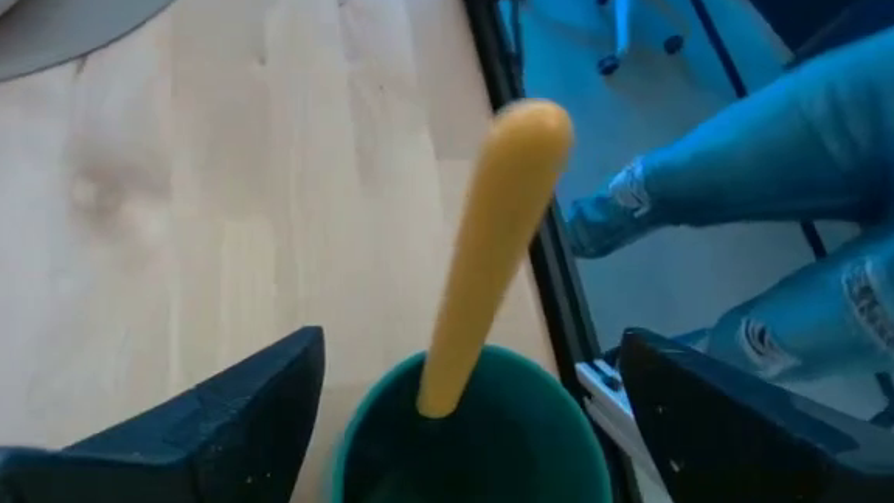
Query: From the camera's perspective, does the small green cup sit right or left of the hand?
Result: right
Query: Quick one: in the image, is the yellow handle down or up from the small green cup?
Result: up
Query: Relative to where the yellow handle is, is the small green cup closer to the lens or farther from it?
Result: farther
